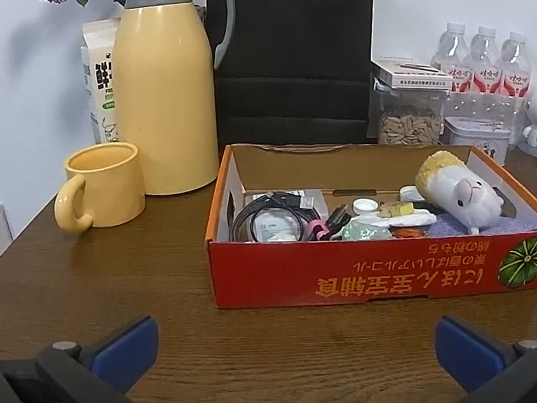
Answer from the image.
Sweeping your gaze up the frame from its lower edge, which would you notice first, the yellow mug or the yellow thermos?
The yellow mug
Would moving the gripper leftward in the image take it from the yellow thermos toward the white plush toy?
No
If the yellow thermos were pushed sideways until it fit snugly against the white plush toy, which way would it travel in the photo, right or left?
Right
